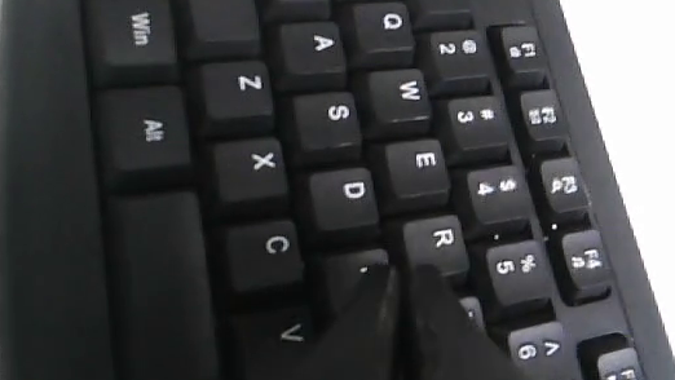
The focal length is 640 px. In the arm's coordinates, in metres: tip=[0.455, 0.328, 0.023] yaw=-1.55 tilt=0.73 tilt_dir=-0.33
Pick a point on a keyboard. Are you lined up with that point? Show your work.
Keyboard: at (268, 96)
Spot straight below the gripper: (374, 348)
Gap right in the image ~ -0.027 m
Gap up in the image ~ 0.056 m
Image right, in the arm's axes = (cos(yaw), sin(yaw)) = (cos(-1.55), sin(-1.55)) = (0.021, -1.000)
Image up, in the arm's axes = (-sin(yaw), cos(yaw)) = (1.000, 0.021)
Move = gap right * image right + gap up * image up = -0.027 * (0.021, -1.000) + 0.056 * (1.000, 0.021) = (0.055, 0.028) m
Goal = tip + move = (0.455, 0.328) + (0.055, 0.028) = (0.510, 0.356) m
Length of the move = sqrt(0.055**2 + 0.028**2) = 0.062 m
Lined up (within 0.02 m)? 0.062 >= 0.02, so no
